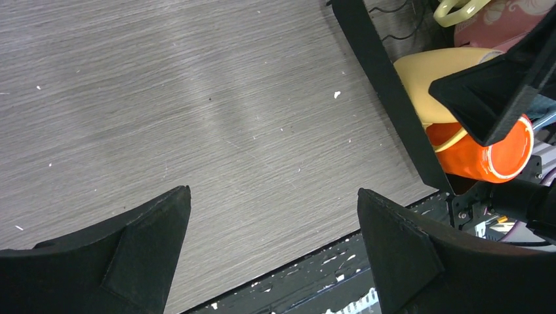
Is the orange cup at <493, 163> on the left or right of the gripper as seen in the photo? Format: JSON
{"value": "right"}

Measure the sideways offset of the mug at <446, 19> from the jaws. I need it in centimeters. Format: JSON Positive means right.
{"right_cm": 19.1}

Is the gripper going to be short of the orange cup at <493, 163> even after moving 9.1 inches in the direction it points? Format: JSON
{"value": false}

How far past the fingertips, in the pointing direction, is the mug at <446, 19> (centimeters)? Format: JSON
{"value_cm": 23.8}

